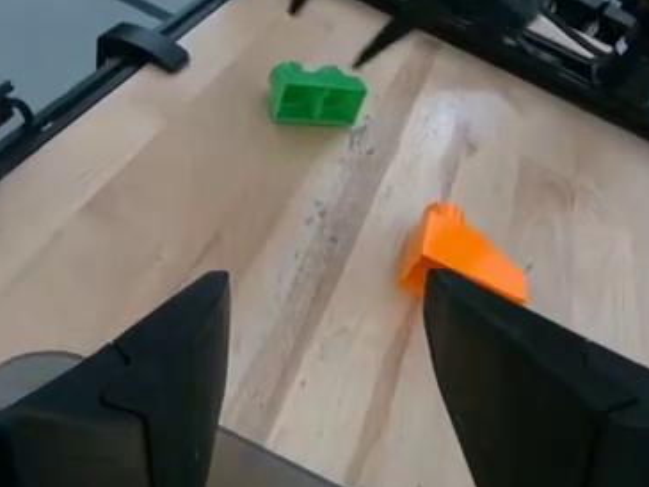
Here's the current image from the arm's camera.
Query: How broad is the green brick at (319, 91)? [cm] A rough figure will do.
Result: 4 centimeters
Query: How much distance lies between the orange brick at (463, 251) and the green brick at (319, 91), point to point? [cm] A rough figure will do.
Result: 15 centimeters
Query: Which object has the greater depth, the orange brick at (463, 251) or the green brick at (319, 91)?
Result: the green brick
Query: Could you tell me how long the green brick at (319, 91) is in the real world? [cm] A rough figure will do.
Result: 7 centimeters
